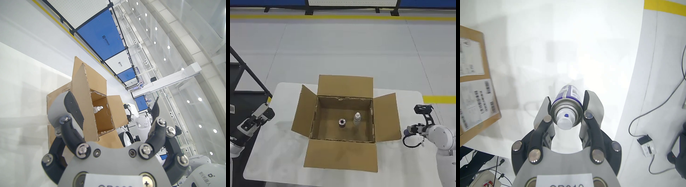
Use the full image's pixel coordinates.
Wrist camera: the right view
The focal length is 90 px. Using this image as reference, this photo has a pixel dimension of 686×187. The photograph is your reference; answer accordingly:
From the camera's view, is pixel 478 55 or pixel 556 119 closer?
pixel 556 119

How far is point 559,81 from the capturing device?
20.5 cm

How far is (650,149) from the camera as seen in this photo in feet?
2.71

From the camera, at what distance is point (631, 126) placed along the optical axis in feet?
2.69

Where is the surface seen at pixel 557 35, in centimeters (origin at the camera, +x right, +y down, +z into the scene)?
(-2.9, -12.0, 17.8)

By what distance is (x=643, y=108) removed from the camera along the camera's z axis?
0.76 meters

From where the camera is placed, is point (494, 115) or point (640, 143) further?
point (640, 143)

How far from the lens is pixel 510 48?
0.19 meters

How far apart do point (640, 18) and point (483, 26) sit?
0.35m

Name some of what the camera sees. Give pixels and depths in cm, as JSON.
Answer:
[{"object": "power adapter", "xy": [647, 147], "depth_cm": 82.4}, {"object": "spray can", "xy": [567, 104], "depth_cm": 9.7}]

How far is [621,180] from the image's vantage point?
1107mm

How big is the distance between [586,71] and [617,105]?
0.12 meters

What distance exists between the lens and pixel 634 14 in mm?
154

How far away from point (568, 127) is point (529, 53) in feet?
0.62

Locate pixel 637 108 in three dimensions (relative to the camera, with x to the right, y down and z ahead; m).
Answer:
(0.614, 0.150, 0.759)

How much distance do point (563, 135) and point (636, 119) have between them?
857 mm

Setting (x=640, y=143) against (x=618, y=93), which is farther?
(x=640, y=143)

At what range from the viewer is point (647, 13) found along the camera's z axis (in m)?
0.55
